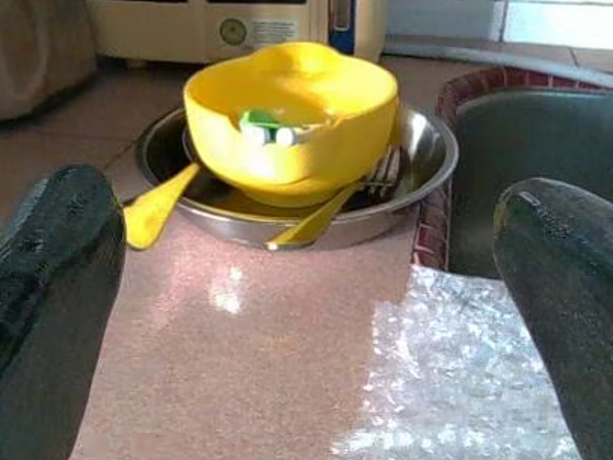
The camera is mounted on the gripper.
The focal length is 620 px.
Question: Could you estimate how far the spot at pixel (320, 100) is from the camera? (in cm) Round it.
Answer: It's about 36 cm away.

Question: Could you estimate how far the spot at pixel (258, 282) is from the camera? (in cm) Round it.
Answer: It's about 27 cm away.

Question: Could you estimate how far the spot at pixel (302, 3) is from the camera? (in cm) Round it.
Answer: It's about 41 cm away.

